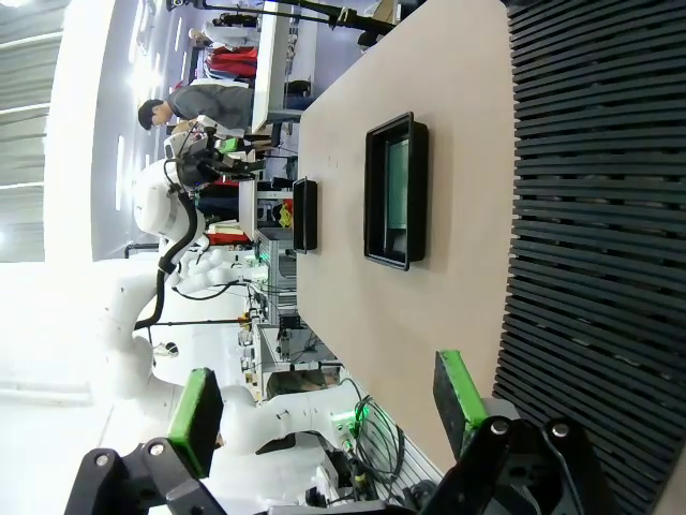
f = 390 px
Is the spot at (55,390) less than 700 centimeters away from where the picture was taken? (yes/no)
yes
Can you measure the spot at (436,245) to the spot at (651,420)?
They're about 30.9 centimeters apart.
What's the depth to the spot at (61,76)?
322.3 centimeters, roughly.
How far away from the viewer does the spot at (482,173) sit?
That's 35.8 centimeters.
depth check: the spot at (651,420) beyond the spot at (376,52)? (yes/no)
no
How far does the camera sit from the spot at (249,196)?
270.9 centimeters or so.
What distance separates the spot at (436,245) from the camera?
Roughly 44.4 centimeters.
